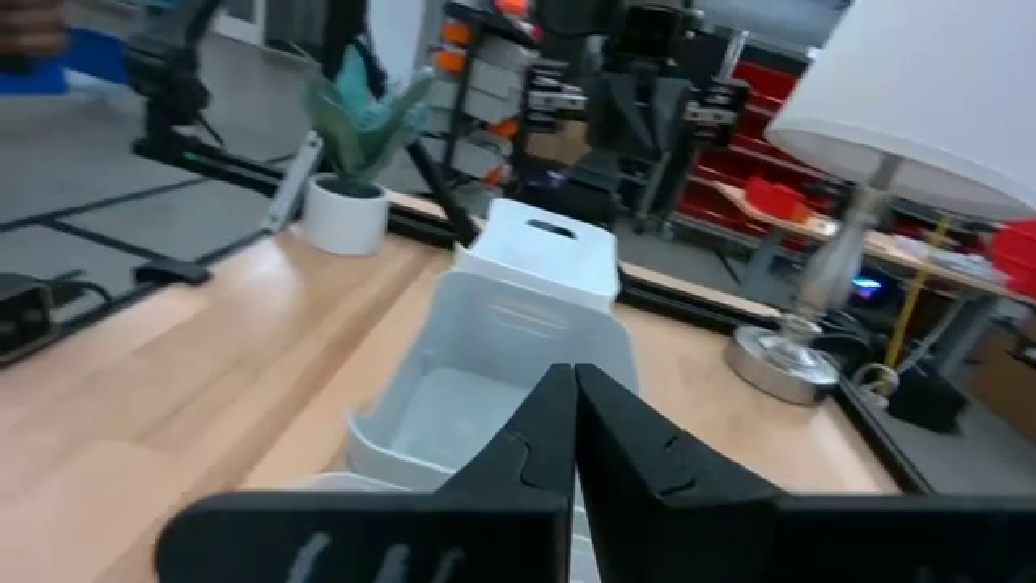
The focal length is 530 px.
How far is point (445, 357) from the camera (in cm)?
39.0
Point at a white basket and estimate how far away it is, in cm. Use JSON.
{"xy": [538, 250], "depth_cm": 50.8}
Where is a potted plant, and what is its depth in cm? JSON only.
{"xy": [365, 123], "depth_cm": 57.0}
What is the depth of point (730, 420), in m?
0.527
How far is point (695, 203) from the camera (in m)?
3.621
